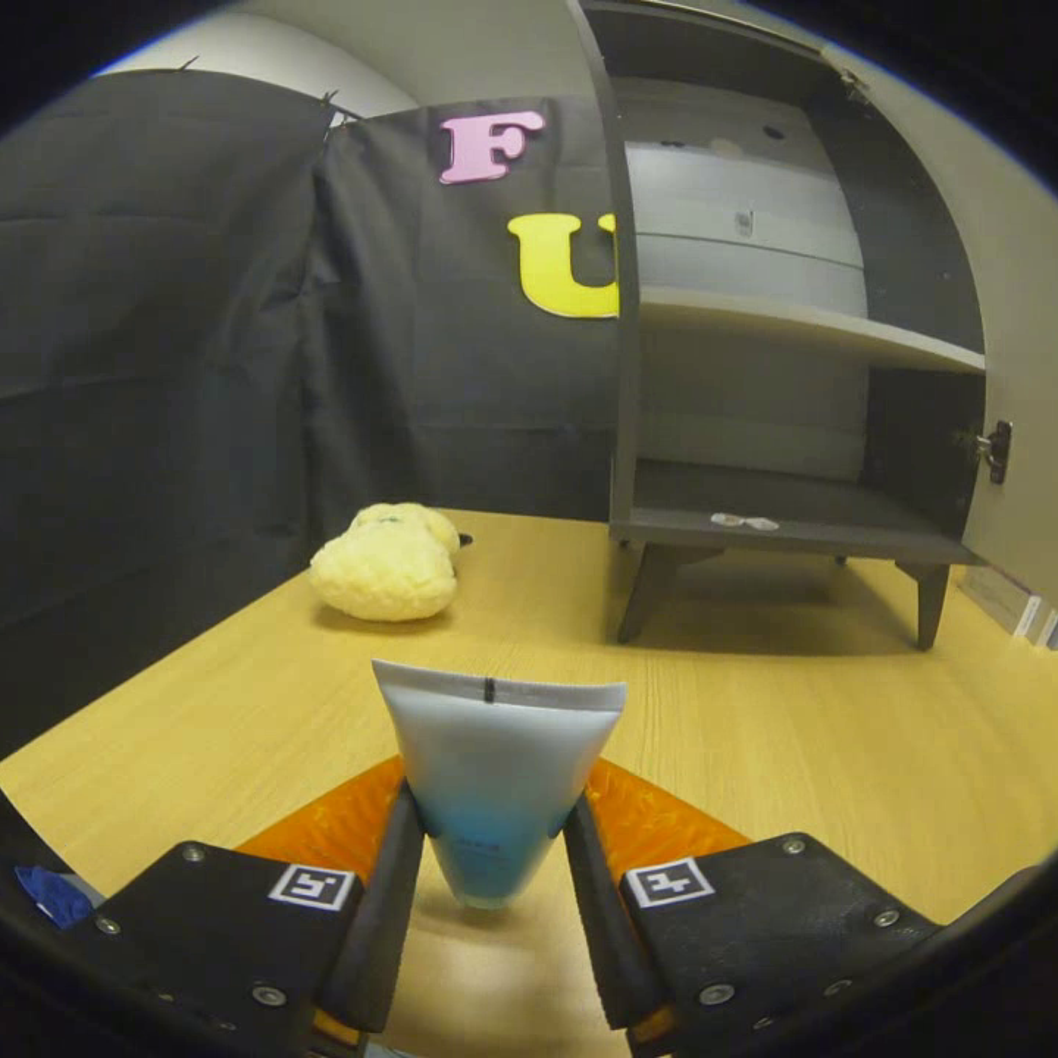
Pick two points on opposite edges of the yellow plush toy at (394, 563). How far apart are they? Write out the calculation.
Physical size ≈ 13.7 cm
Opposite edges: (310, 563), (454, 563)
Size in pixels = 454 - 310 = 144 px
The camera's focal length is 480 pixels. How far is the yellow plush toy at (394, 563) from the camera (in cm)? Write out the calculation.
Depth = focal length × physical size / size in pixels = 480 × 13.7 / 144 = 45.7 cm
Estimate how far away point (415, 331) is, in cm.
87.3
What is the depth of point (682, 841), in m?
0.08
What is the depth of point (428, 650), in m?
0.40
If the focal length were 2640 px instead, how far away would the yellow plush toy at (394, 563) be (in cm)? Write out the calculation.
Depth = focal length × physical size / size in pixels = 2640 × 13.7 / 144 = 251.2 cm
